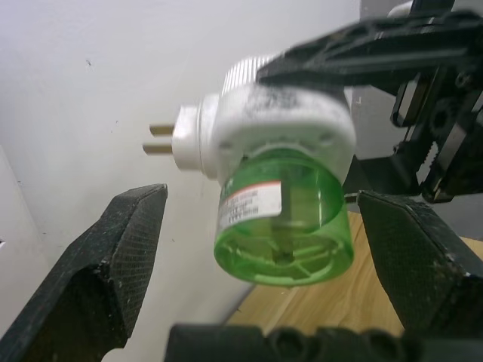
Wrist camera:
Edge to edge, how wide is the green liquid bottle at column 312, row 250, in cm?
3.7 centimeters
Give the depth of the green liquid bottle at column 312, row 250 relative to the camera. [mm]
85 millimeters
